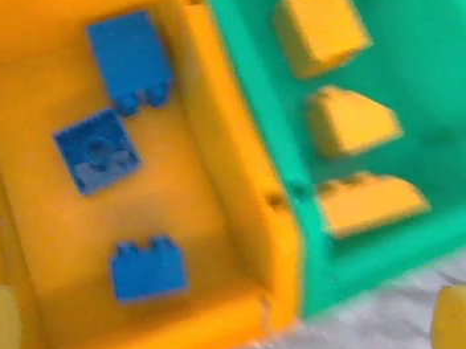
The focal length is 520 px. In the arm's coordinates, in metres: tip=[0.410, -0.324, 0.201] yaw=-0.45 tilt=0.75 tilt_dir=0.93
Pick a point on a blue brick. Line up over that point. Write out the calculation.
Blue brick: pixel (146, 272)
Spot straight below the gripper: (171, 292)
Offset right in the image ~ -0.012 m
Offset up in the image ~ 0.008 m
Image right, in the arm's axes = (cos(yaw), sin(yaw)) = (cos(-0.45), sin(-0.45)) = (0.900, -0.435)
Image up, in the arm's axes = (-sin(yaw), cos(yaw)) = (0.435, 0.900)
Move = offset right * image right + offset up * image up = -0.012 * (0.900, -0.435) + 0.008 * (0.435, 0.900) = (-0.007, 0.012) m
New position = tip + move = (0.410, -0.324) + (-0.007, 0.012) = (0.403, -0.312) m
Length of the move = sqrt((-0.007)**2 + 0.012**2) = 0.014 m
Lined up before the move (within 0.02 m)? 0.014 < 0.02, so yes
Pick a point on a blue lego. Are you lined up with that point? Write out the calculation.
Blue lego: pixel (134, 64)
Spot straight below the gripper: (171, 292)
Offset right in the image ~ -0.021 m
Offset up in the image ~ 0.103 m
Image right, in the arm's axes = (cos(yaw), sin(yaw)) = (cos(-0.45), sin(-0.45)) = (0.900, -0.435)
Image up, in the arm's axes = (-sin(yaw), cos(yaw)) = (0.435, 0.900)
Move = offset right * image right + offset up * image up = -0.021 * (0.900, -0.435) + 0.103 * (0.435, 0.900) = (0.026, 0.102) m
New position = tip + move = (0.410, -0.324) + (0.026, 0.102) = (0.436, -0.222) m
Length of the move = sqrt(0.026**2 + 0.102**2) = 0.105 m
Lined up (within 0.02 m)? 0.105 >= 0.02, so no
